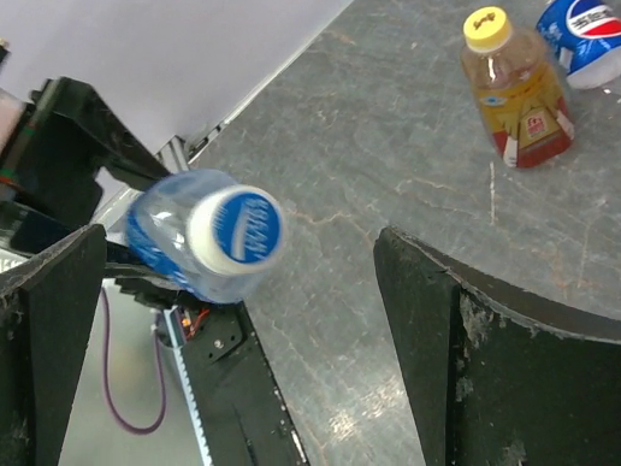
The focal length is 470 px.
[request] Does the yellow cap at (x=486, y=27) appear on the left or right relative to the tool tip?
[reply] The answer is right.
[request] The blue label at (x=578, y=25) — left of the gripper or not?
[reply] No.
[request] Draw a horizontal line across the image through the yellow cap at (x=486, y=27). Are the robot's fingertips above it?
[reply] No.
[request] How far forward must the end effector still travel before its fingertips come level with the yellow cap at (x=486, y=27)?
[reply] 0.219 metres more.
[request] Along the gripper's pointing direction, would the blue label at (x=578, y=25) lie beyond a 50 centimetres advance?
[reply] No.
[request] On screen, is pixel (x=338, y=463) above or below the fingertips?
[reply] Pixel (x=338, y=463) appears below the fingertips in the picture.
